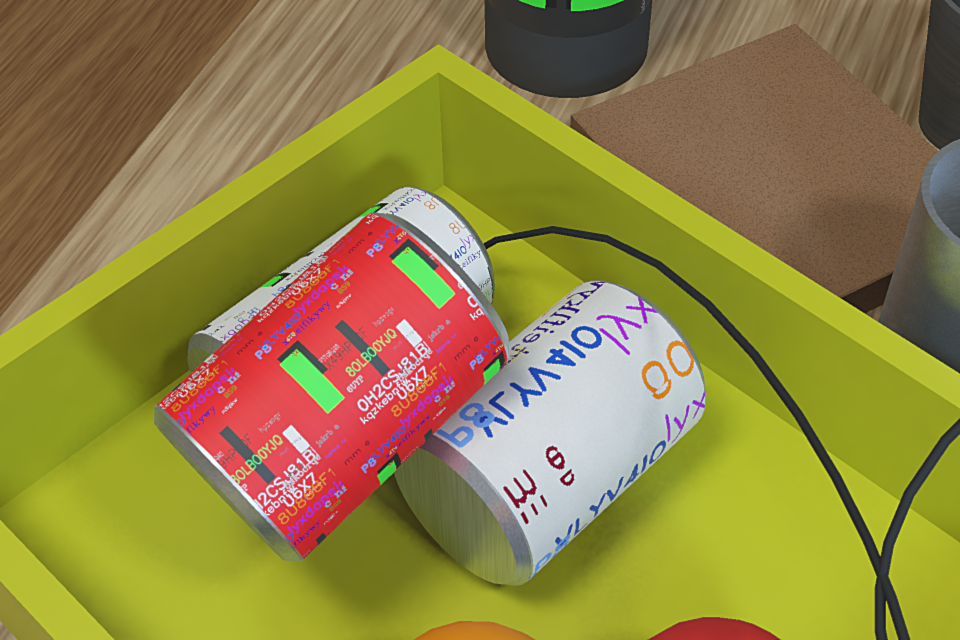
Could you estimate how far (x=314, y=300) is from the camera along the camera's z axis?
0.493 m

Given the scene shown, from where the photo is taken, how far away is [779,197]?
0.676m

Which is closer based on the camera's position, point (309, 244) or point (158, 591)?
point (158, 591)

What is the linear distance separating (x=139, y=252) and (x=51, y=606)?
0.527ft

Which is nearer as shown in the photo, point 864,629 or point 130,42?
point 864,629

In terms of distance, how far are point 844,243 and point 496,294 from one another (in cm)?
15.9

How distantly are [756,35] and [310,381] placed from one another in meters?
0.409

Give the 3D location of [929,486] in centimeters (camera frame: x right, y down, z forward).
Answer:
(17.7, 6.6, 57.3)

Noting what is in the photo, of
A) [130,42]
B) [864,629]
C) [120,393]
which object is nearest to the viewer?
[864,629]

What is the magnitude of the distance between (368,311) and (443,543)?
0.127m

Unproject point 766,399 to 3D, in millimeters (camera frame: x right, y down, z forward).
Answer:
(122, 34, 620)

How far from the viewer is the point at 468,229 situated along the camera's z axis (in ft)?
2.004

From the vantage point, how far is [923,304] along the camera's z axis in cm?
56.5

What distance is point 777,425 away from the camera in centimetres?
61.8

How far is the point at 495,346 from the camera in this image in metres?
0.506

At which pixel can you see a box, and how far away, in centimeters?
(779, 157), 69.3 centimeters

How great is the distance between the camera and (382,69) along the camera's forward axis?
77.3 cm

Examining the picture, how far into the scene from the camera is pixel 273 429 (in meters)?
0.474
